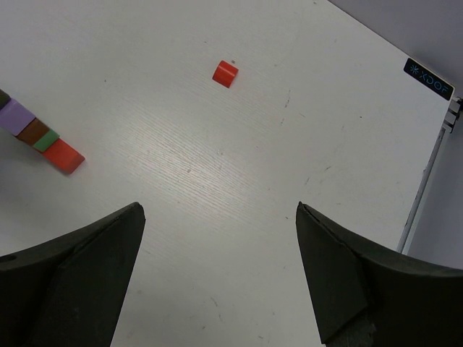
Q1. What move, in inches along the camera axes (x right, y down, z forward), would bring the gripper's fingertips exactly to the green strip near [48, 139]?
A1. (-8.8, -2.6, 8.0)

